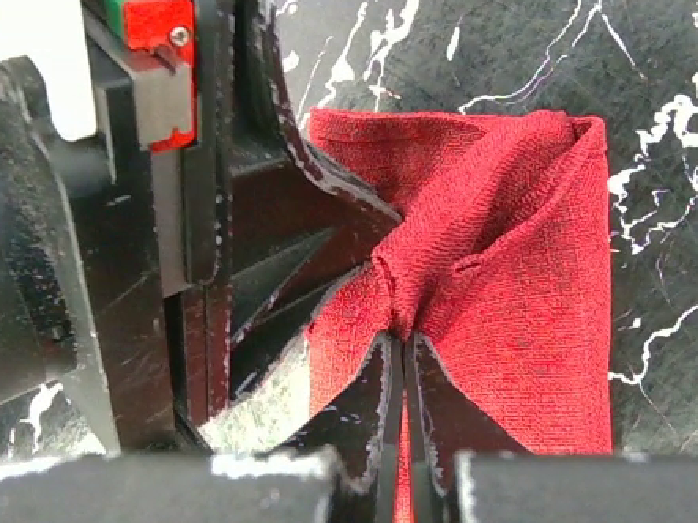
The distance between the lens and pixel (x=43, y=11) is 6.9 centimeters.
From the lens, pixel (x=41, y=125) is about 7.3 centimeters away.
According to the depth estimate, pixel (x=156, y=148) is 8.4 centimeters from the camera.
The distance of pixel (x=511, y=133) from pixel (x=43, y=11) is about 11.8 centimeters.
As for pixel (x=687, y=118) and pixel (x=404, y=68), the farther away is pixel (x=404, y=68).
